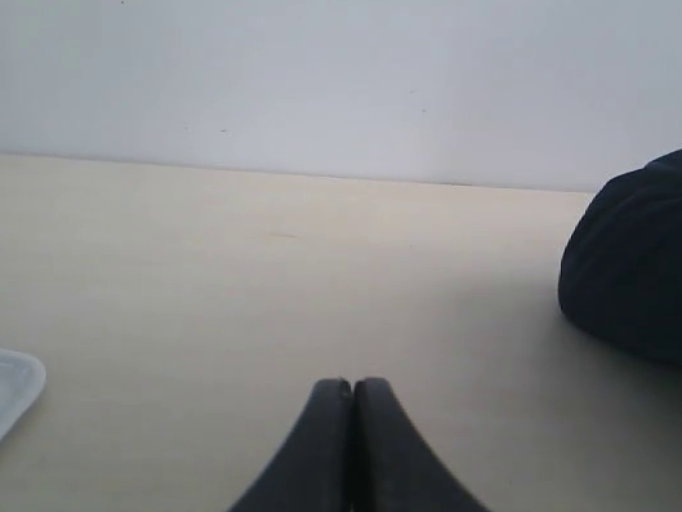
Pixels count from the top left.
Estimate how far from the lens the spot at pixel (30, 399) is.
374 millimeters
The dark rounded mass — depth? It may not be in the frame, in which case answer "N/A".
408 millimeters
I want to know how far the spot at pixel (210, 274) is from the camera.
511 millimeters
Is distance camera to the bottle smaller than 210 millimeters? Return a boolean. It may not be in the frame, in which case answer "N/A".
N/A
